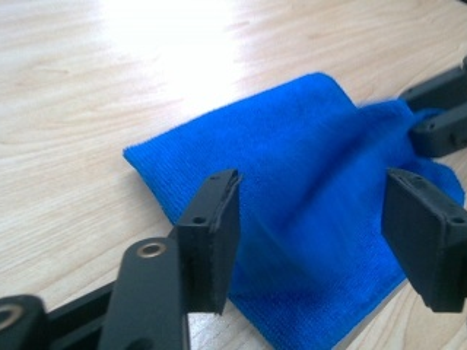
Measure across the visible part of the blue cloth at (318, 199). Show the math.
Actual span: about 14.0 cm
Edges: (243, 100), (389, 292)
Span in the image = sqrt((389 - 243)^2 + (292 - 100)^2) = 241 px
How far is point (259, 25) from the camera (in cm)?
31.7
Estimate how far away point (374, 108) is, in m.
0.17
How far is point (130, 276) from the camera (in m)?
0.06
